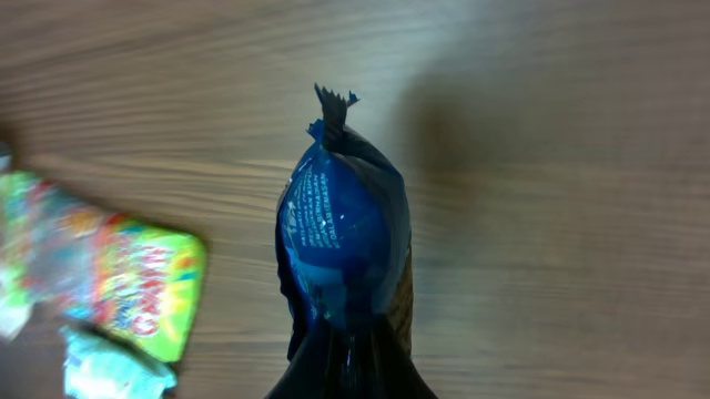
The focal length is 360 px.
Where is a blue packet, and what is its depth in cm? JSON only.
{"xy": [344, 228], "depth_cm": 8.0}
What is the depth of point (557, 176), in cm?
24.1
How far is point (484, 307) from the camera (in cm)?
28.2
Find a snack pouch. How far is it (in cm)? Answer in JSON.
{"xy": [109, 372], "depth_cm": 35.1}
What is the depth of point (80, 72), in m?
0.28
